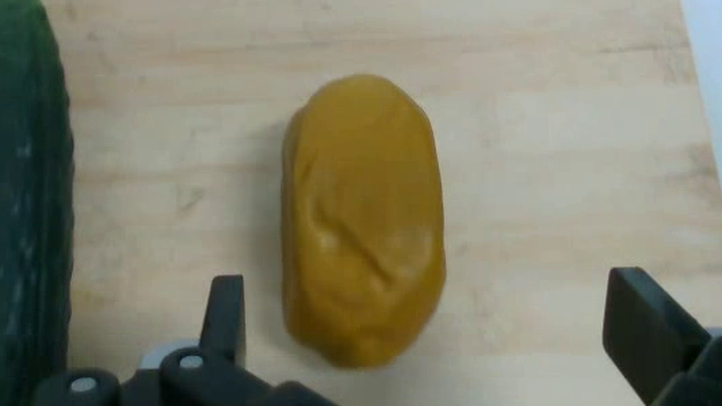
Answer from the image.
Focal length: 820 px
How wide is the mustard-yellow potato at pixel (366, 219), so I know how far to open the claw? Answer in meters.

Around 0.049m across.

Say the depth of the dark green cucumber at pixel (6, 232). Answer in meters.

About 0.253m.

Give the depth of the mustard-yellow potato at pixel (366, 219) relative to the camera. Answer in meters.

Approximately 0.236m.

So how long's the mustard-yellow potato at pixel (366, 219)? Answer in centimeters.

I'd put the mustard-yellow potato at pixel (366, 219) at 9.0cm.

